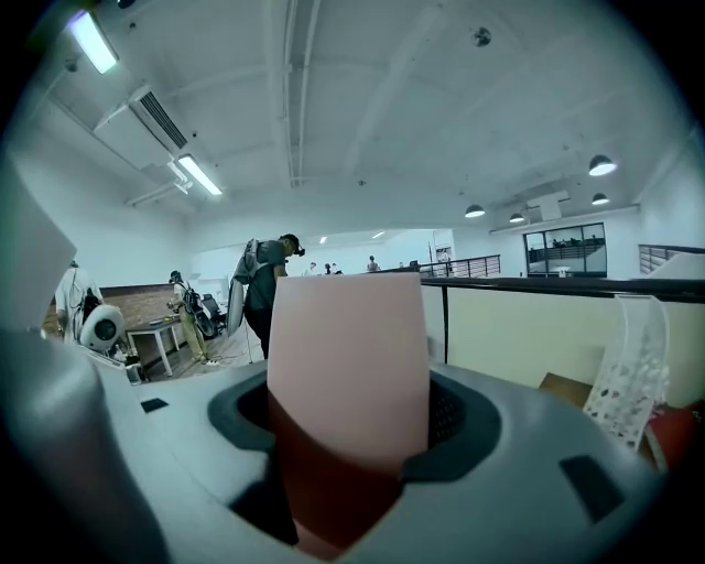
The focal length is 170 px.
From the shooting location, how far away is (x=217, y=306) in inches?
152.47

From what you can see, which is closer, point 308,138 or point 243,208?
point 308,138

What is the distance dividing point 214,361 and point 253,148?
3.59m

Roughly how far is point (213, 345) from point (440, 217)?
6577 mm

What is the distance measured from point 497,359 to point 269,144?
3.68 m

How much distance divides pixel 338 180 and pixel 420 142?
6.794 ft

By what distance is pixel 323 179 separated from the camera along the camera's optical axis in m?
3.69

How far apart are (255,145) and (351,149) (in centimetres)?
177.5

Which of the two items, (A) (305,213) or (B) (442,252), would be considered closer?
(A) (305,213)

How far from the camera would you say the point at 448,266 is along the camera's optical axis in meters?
5.08

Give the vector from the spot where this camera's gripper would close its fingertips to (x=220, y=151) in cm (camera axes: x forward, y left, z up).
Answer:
(180.5, 219.9, 218.0)

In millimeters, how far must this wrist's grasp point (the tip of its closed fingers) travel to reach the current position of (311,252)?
5551

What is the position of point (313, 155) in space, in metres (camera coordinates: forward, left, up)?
(2.824, 0.796, 2.454)

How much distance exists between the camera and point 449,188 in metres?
4.13

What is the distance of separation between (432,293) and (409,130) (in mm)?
3118

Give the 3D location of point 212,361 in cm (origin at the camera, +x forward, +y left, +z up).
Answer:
(202.0, 225.8, -132.5)

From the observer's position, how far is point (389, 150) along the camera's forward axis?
2.84 m

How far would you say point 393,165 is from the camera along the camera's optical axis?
336.9 centimetres

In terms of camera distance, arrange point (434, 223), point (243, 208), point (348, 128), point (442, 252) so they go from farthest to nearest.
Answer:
1. point (442, 252)
2. point (434, 223)
3. point (243, 208)
4. point (348, 128)

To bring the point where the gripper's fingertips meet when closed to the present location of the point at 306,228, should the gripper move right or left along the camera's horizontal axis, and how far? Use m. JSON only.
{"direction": "left", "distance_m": 1.111}

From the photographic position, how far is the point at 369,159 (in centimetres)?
307.1

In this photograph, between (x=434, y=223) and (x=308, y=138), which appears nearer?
(x=308, y=138)

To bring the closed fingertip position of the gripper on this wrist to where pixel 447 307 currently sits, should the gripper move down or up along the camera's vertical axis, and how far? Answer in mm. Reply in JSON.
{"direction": "down", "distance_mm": 91}

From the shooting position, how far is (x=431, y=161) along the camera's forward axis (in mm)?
3136

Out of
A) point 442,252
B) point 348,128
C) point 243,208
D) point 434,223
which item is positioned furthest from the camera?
point 442,252

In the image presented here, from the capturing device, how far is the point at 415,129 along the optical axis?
2241 millimetres

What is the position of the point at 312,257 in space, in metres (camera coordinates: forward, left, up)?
(5.434, 1.372, 0.730)
